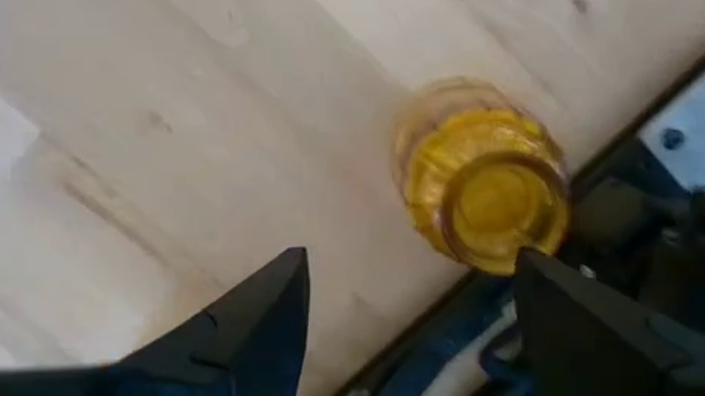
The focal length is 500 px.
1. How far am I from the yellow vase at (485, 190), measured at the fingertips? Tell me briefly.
Close to 4.5 centimetres.
